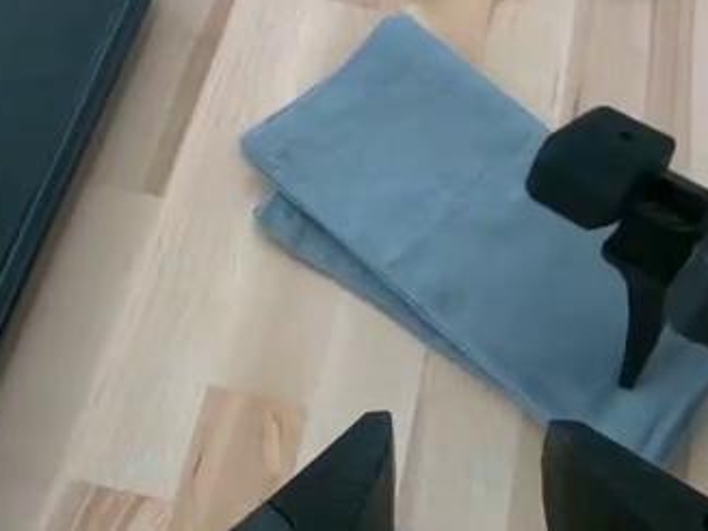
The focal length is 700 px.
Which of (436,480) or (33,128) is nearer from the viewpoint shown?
(436,480)

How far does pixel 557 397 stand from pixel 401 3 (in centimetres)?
22.5

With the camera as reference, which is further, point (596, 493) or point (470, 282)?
point (470, 282)

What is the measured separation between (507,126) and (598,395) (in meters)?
0.141

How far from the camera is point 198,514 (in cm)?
27.6

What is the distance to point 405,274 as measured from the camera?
1.043ft

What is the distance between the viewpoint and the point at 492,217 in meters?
0.334

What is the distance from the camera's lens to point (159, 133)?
1.130 ft

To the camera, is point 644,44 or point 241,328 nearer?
point 241,328

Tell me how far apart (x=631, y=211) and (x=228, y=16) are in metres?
0.228

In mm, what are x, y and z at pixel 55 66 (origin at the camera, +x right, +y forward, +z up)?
(-142, 353, 94)

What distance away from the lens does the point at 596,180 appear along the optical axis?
271 mm

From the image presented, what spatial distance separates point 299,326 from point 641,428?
157 mm

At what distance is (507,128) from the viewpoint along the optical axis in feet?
1.163

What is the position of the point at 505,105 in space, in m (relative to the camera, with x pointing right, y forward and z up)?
(0.078, 0.360, 0.081)

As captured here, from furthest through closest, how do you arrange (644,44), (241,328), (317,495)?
(644,44) > (241,328) > (317,495)

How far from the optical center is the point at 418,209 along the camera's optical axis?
1.091 feet

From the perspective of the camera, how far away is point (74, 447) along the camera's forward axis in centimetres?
28.4

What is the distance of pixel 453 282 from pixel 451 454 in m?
0.077

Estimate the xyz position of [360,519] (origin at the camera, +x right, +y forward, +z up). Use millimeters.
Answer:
(1, 70, -26)

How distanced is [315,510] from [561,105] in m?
0.334

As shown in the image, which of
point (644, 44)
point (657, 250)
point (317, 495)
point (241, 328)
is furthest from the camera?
point (644, 44)

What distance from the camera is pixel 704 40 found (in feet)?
1.286
